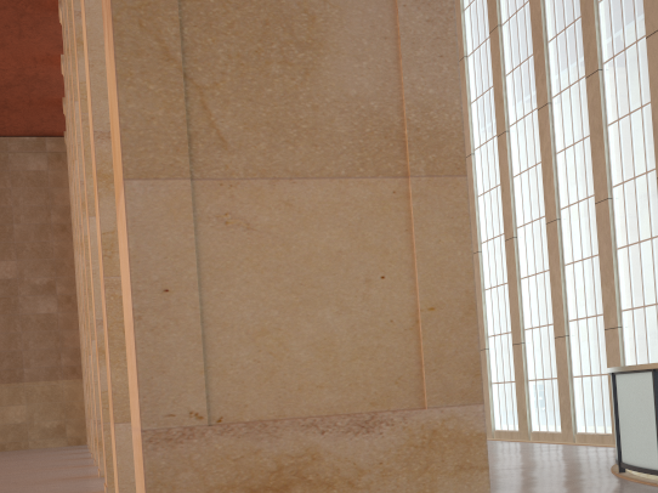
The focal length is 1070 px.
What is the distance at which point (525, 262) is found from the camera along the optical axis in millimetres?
34793

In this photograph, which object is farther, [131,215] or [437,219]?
[437,219]

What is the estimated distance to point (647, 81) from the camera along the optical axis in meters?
27.2

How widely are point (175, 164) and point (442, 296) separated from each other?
8.42 feet

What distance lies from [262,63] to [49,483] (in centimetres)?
1967

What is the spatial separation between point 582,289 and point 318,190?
22.7m

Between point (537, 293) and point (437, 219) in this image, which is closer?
point (437, 219)

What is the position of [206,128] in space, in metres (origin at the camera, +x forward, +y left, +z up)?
(9.37, 1.02, 0.98)

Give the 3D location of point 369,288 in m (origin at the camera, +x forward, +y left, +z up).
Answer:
(9.48, -0.36, -0.37)

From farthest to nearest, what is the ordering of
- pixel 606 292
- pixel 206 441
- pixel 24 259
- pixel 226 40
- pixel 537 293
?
pixel 24 259
pixel 537 293
pixel 606 292
pixel 226 40
pixel 206 441

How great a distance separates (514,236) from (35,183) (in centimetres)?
3510

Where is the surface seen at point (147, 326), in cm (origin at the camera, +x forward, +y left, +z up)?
(897, 149, -66)

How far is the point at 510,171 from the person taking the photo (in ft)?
117

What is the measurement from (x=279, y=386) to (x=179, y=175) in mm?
1955

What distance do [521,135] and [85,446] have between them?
33.0m

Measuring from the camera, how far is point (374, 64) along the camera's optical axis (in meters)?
9.80

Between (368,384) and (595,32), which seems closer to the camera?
(368,384)

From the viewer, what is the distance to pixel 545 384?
33.4m

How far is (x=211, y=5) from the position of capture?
9.54m

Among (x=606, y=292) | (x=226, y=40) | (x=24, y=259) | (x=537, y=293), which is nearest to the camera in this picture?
(x=226, y=40)

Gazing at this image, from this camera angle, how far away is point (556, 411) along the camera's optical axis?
1284 inches

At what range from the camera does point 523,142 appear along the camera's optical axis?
1368 inches

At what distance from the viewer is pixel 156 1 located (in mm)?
9410
